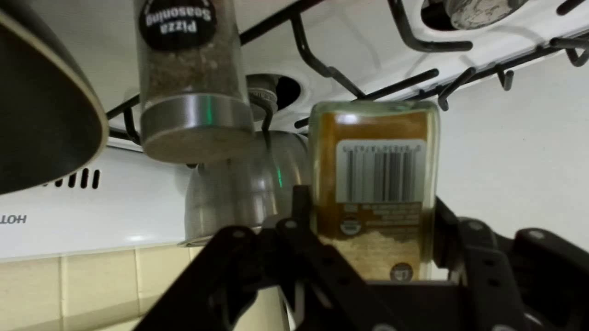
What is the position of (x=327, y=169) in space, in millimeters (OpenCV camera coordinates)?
(13, 1, 136)

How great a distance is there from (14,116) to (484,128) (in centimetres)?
43.0

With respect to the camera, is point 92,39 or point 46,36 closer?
point 46,36

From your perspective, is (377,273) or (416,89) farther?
(416,89)

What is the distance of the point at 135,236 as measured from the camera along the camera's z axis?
38.0 centimetres

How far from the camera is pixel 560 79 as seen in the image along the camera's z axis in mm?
363

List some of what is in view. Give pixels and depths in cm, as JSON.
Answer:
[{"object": "raised grate bars", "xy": [441, 46], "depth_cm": 22.6}, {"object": "Pizza Seasoning jar", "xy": [193, 77], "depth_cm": 12.4}]

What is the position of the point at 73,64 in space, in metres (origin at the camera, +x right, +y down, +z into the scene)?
(-0.069, -0.032, 0.105)

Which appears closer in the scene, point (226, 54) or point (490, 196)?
point (226, 54)

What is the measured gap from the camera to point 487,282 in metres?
0.085

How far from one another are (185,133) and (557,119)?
405 millimetres

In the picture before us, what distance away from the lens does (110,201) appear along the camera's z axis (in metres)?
0.354

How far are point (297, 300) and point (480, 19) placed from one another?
263mm

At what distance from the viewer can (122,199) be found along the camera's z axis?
366 mm

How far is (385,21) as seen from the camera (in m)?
0.253

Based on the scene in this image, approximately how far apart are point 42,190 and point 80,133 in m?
0.195

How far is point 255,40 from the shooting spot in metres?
0.246

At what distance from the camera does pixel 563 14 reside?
8.46 inches
